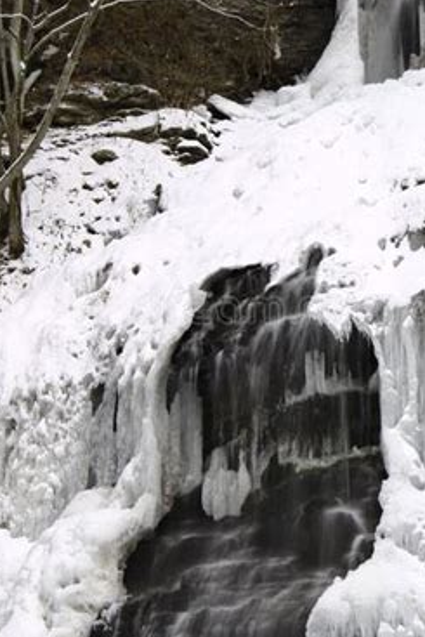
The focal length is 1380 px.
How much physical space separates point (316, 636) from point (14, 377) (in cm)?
484

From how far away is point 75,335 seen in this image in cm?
1221

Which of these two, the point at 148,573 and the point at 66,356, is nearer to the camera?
the point at 148,573

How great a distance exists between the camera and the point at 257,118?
648 inches

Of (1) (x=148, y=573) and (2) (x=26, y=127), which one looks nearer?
(1) (x=148, y=573)

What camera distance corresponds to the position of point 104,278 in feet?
41.7

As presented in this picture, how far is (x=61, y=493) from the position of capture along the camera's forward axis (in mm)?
11390

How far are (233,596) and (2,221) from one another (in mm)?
7132

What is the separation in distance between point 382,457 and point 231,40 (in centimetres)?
939

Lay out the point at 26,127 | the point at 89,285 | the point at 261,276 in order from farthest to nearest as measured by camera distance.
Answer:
the point at 26,127, the point at 89,285, the point at 261,276

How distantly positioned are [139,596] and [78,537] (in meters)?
0.83

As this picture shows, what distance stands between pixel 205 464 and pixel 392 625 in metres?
2.69

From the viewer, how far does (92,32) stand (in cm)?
1729

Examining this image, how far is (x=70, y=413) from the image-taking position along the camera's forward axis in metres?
11.7

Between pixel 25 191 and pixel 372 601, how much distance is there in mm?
8917

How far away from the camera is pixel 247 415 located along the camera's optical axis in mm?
10170

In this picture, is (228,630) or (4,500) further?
(4,500)

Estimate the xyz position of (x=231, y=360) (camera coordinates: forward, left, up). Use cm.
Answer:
(1046, -15, -31)

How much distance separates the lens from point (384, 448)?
9076mm

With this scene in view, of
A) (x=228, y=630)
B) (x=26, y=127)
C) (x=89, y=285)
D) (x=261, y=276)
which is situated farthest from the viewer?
(x=26, y=127)

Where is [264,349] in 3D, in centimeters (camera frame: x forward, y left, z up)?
(1019, -38, -23)

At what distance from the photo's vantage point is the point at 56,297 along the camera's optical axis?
13.0 metres

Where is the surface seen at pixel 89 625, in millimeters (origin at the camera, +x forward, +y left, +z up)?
(10164, 895, -2237)
